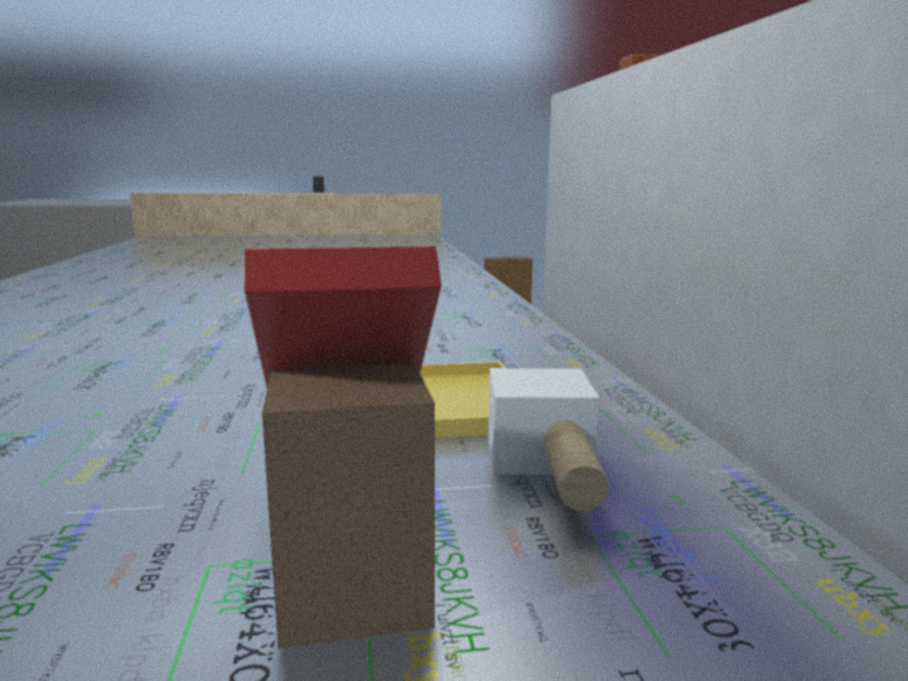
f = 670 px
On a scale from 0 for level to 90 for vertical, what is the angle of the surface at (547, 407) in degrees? 90
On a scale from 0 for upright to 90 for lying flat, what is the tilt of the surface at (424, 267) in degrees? 42
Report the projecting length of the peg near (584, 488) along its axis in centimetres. 6.6
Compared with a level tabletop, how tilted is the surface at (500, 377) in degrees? 0
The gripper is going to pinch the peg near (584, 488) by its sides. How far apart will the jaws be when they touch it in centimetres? 2.6
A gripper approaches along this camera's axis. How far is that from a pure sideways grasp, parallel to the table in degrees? 14
